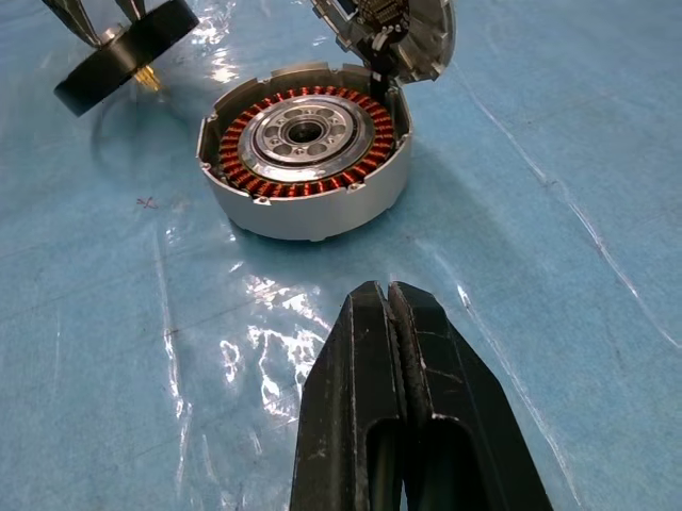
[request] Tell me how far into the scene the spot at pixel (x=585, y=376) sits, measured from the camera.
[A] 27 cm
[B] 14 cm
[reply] B
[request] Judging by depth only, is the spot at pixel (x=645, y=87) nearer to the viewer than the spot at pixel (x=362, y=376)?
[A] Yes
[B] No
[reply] B
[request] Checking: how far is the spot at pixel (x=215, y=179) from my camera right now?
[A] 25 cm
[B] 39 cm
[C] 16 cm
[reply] C
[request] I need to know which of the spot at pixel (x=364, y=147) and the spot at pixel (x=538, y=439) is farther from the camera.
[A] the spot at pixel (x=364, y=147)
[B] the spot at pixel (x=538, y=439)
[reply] A
